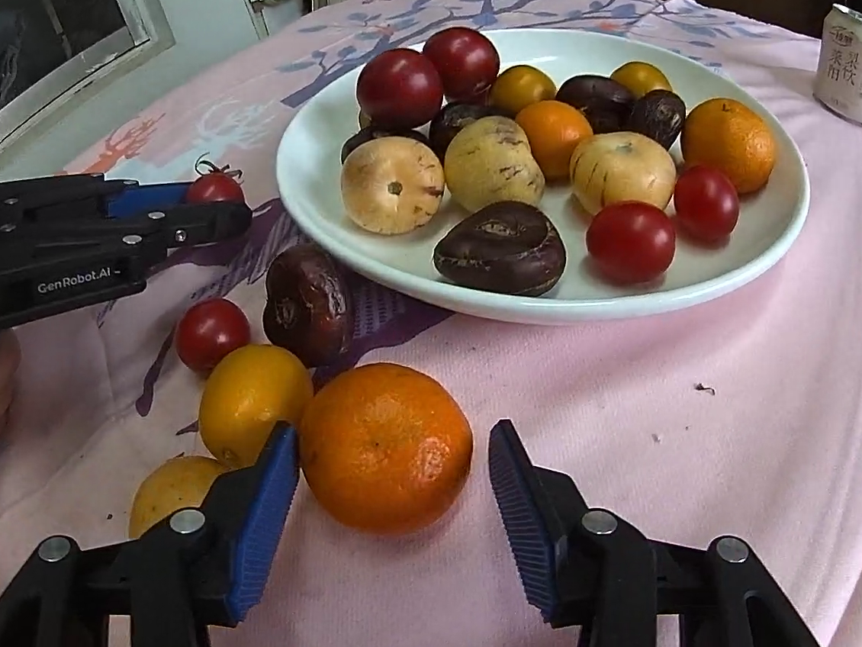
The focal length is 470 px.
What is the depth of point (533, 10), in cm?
42.0
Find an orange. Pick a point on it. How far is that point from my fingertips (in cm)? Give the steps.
Where the fingertips would meet: pixel (400, 443), depth ≈ 12.9 cm
Orange: pixel (386, 442), depth ≈ 10.7 cm
Ahead = object depth − fingertip depth = 10.7 − 12.9 = -2.2 cm
Right of the fingertips ≈ -0.3 cm
Down from the fingertips ≈ -0.6 cm
Distance = √(ahead² + right² + down²) = √((-2.2)² + (-0.3)² + (-0.6)²) = 2.3 cm
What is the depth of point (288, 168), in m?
0.20
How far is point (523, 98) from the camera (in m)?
0.21
